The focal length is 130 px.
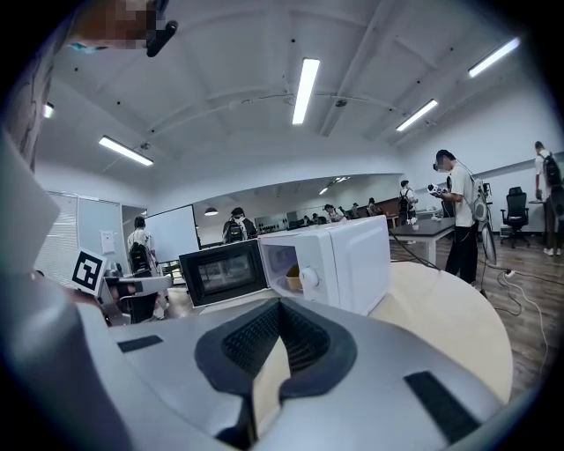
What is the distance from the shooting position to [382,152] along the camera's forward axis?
319.2 cm

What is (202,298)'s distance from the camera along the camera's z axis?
486mm

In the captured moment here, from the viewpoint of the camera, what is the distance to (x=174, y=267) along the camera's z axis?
288.0 cm

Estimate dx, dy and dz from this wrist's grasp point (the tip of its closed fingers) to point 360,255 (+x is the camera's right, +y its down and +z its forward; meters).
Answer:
(0.170, -0.002, 0.145)

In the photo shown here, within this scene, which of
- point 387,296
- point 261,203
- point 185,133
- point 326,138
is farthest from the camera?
point 261,203

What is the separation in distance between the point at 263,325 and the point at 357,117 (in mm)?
4151

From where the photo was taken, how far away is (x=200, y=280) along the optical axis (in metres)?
0.49

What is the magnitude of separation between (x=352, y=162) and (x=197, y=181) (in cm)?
409.5

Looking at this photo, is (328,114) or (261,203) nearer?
(328,114)

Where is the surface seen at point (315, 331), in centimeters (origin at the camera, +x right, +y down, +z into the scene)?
(1.9, 5.9, 6.5)

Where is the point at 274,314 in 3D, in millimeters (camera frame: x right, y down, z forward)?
(-6, 66, 94)

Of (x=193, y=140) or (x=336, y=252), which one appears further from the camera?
(x=193, y=140)

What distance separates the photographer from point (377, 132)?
286.1 cm

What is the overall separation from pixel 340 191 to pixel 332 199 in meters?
0.41

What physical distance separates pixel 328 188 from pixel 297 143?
185.5 centimetres

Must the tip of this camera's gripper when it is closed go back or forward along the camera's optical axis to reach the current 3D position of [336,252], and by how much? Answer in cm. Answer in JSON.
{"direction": "forward", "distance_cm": 11.2}

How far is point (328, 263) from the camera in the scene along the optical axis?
0.21 m

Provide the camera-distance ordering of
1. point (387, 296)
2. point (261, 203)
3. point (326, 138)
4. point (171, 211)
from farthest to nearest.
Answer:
point (261, 203) > point (326, 138) > point (171, 211) > point (387, 296)

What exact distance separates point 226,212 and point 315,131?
11.655 feet

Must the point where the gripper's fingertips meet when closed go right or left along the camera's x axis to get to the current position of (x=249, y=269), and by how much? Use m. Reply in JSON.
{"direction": "left", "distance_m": 0.138}

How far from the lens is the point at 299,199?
4.22 metres

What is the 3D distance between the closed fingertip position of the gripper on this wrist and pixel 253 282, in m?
0.51

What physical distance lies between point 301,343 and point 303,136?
12.862 ft

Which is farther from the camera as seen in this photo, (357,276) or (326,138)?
(326,138)

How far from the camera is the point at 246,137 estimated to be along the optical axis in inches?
115.18

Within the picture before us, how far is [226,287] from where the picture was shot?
534mm

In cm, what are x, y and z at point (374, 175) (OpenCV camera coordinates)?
(275.3, -162.8, 334.0)
